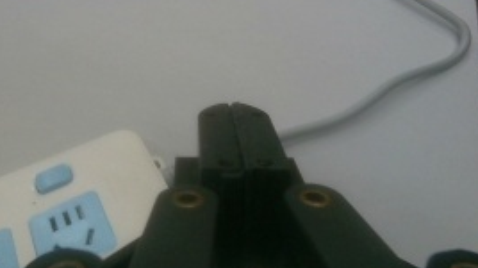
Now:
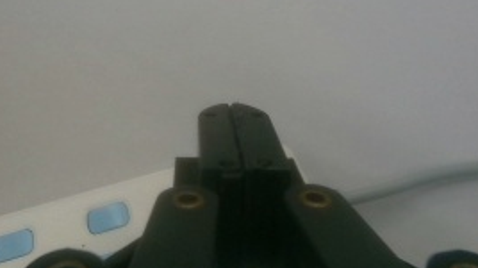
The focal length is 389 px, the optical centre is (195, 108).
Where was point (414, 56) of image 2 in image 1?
[258, 54]
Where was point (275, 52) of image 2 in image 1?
[141, 67]
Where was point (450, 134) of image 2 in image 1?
[288, 109]
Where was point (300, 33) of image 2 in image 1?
[163, 49]
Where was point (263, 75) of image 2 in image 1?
[130, 87]
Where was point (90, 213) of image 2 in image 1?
out of view
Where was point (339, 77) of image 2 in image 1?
[196, 79]
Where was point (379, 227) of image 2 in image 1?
hidden
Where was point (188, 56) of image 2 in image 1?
[64, 80]
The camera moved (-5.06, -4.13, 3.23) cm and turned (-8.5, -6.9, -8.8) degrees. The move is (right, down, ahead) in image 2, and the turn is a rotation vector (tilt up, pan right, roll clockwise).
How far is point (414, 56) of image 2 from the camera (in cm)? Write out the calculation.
In image 1: (258, 54)
Lens distortion: small
With the camera's turn undone = (258, 54) rotated by (8.5, 6.9, 8.8) degrees = (323, 6)
Parallax in x = 323 - 414 = -91 px
Pixels from centre = 323 - 195 = 128 px
Depth = (focal length * move right - pixels from centre * move ahead) / parallax = (389 * (-5.06) - 128 * 3.23) / (-91) = (-1968.34 - 413.44) / (-91) = -2381.78 / (-91) = 26.2 cm
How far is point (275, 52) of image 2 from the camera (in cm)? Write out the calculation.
In image 1: (141, 67)
Lens distortion: small
With the camera's turn undone = (141, 67) rotated by (8.5, 6.9, 8.8) degrees = (199, 4)
Parallax in x = 199 - 275 = -76 px
Pixels from centre = 199 - 195 = 4 px
Depth = (focal length * move right - pixels from centre * move ahead) / parallax = (389 * (-5.06) - 4 * 3.23) / (-76) = (-1968.34 - 12.92) / (-76) = -1981.26 / (-76) = 26.1 cm
